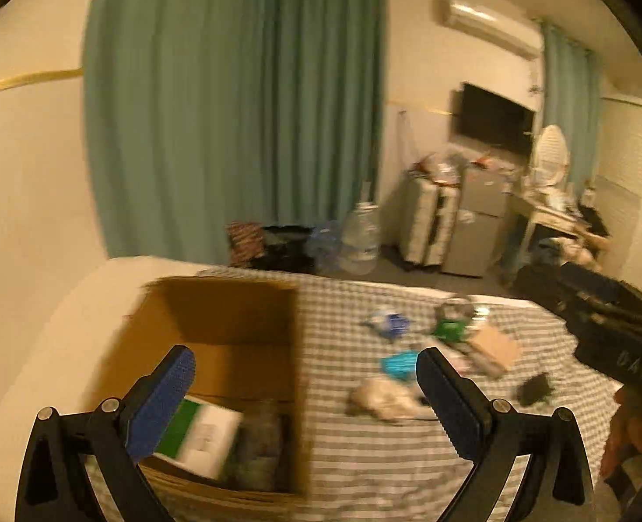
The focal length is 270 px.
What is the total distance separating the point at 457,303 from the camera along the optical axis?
0.537 metres

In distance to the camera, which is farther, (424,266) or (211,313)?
(424,266)

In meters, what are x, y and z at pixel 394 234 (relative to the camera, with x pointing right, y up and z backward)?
(0.598, 0.217, -2.132)

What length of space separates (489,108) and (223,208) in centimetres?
204.1

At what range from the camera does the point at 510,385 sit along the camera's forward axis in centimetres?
36.2

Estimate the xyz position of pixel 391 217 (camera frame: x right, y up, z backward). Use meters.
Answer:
(0.566, 0.349, -2.083)

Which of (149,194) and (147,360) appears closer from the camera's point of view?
(147,360)

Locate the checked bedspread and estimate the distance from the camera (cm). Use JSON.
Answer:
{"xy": [359, 467], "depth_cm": 26.2}

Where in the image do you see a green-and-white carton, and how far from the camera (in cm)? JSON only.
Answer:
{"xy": [202, 436], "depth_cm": 21.4}

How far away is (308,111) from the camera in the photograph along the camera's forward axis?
180.9cm

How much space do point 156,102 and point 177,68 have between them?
208 millimetres

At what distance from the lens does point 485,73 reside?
4.615 feet

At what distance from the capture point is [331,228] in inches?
71.82

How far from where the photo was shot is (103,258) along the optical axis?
1.791 ft

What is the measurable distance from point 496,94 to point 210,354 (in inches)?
92.45

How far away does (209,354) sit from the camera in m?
0.381

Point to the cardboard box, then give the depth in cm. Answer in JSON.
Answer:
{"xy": [228, 322], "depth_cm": 36.3}

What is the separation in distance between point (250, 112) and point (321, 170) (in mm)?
711

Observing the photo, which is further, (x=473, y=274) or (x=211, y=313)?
(x=473, y=274)

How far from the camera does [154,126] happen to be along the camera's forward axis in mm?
709
